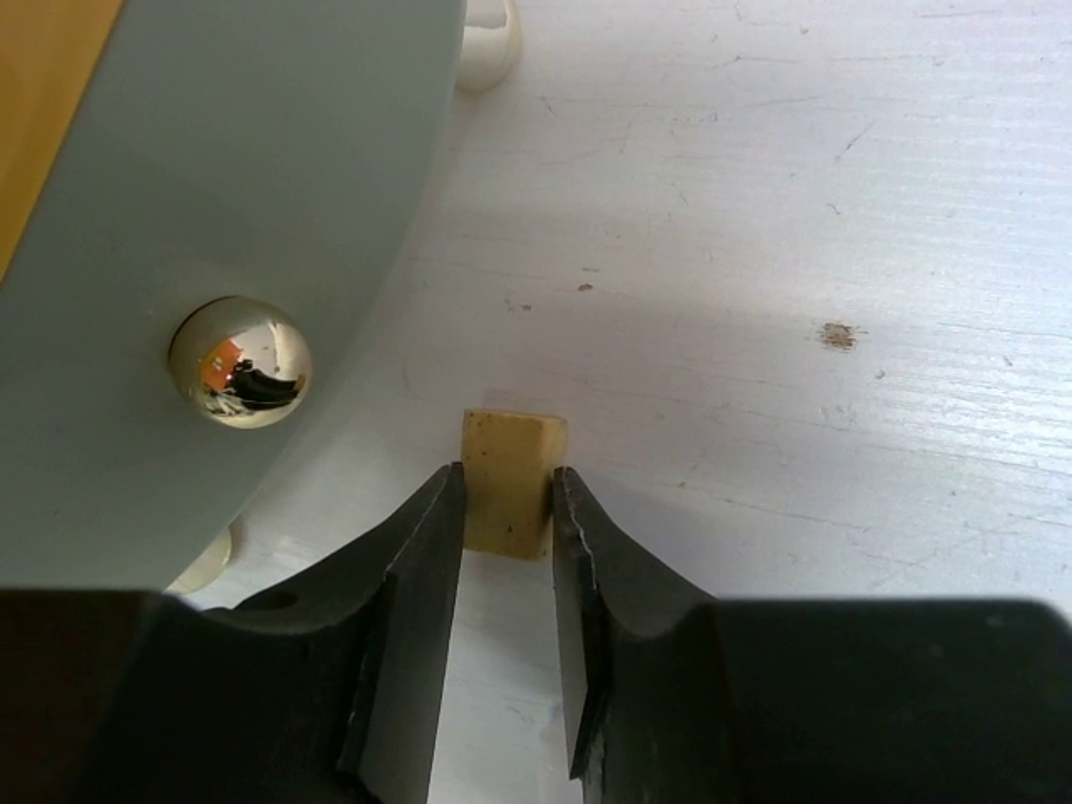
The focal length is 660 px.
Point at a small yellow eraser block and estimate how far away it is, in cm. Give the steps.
Location: (511, 451)
Edges: (502, 555), (516, 415)
Apparent size = sqrt((516 - 502)^2 + (555 - 415)^2) = 141 px
True size ≈ 3.3 cm
Depth = focal length * true size / apparent size = 660 * 3.3 / 141 = 15.4 cm
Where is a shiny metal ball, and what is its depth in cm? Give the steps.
Location: (240, 360)
Edges: (192, 313), (290, 411)
Apparent size = sqrt((290 - 192)^2 + (411 - 313)^2) = 139 px
True size ≈ 2.3 cm
Depth = focal length * true size / apparent size = 660 * 2.3 / 139 = 10.9 cm
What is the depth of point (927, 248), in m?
0.127
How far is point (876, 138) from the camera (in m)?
0.131
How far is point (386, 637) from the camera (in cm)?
7.4
